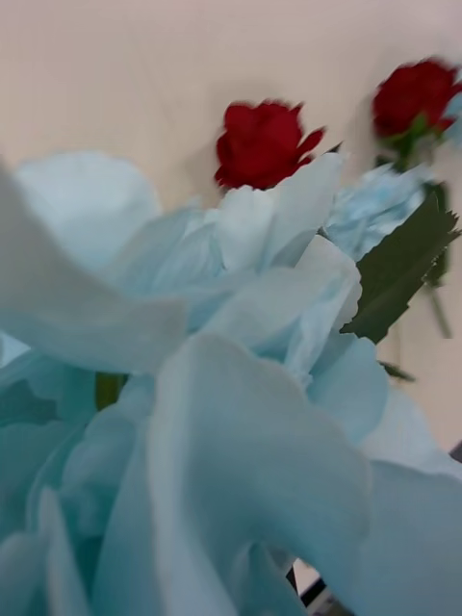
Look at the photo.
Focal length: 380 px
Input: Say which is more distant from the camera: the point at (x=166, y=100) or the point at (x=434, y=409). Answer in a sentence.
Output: As for the point at (x=166, y=100) and the point at (x=434, y=409), the farther away is the point at (x=434, y=409).
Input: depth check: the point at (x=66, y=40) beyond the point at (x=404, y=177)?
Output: No.
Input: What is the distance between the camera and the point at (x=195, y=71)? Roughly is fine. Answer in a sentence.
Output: From the lens, the point at (x=195, y=71) is about 0.33 metres away.
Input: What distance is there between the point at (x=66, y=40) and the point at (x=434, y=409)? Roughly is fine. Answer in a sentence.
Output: Taking depth into account, the point at (x=66, y=40) and the point at (x=434, y=409) are 0.53 metres apart.
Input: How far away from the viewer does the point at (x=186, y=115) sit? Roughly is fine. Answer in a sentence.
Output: Relative to the camera, the point at (x=186, y=115) sits at a depth of 0.32 metres.
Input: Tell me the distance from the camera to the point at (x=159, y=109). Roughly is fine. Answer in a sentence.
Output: By my estimate, the point at (x=159, y=109) is 0.31 metres from the camera.
